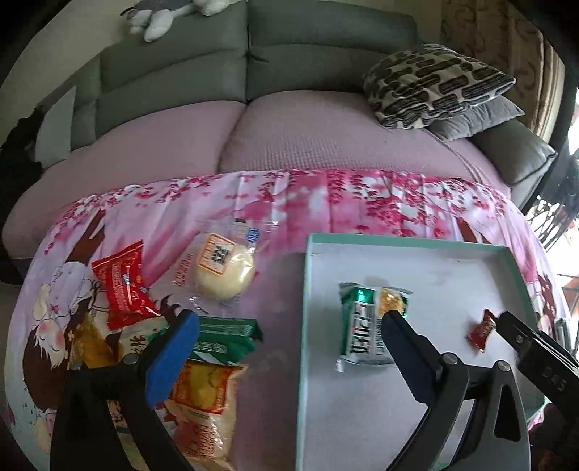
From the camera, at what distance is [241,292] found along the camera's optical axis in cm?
20.9

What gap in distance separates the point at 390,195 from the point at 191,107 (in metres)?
0.750

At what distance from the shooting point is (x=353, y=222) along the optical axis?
0.850 feet

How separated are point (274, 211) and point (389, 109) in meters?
0.403

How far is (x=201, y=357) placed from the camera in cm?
14.3

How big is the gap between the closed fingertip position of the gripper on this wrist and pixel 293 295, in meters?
0.076

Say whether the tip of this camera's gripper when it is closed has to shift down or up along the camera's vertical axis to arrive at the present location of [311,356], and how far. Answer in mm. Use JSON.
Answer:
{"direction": "down", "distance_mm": 55}

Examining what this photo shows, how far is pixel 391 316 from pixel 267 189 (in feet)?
0.820

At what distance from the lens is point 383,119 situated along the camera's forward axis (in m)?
0.418

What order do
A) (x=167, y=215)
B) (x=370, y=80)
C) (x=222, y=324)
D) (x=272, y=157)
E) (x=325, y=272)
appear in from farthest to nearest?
(x=370, y=80) → (x=272, y=157) → (x=167, y=215) → (x=325, y=272) → (x=222, y=324)

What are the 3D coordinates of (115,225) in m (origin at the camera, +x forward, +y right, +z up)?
(0.259, -0.259, 0.035)

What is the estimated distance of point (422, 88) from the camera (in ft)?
1.141

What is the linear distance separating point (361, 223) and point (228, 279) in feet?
0.550

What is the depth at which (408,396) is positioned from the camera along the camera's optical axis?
0.144 metres

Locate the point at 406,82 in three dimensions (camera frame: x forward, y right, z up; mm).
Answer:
(368, 286, 403)

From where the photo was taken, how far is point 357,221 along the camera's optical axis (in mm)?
259

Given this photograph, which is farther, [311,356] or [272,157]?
[272,157]

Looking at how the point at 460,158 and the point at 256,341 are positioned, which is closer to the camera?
the point at 256,341

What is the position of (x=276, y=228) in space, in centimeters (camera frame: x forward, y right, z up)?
(25.5, -1.4, 2.4)

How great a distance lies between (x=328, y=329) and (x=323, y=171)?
0.236 metres

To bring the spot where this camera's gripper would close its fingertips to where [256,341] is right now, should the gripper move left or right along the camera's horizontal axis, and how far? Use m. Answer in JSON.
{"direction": "left", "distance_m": 0.028}

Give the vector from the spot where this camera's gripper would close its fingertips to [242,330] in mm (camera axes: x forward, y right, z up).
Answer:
(23, -34, -25)

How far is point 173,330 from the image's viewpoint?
8.3cm

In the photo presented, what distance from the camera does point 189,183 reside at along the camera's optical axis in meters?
0.314

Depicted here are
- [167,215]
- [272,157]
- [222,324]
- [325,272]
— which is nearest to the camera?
[222,324]

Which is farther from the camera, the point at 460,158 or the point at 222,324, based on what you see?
the point at 460,158

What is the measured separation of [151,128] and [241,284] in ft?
2.245
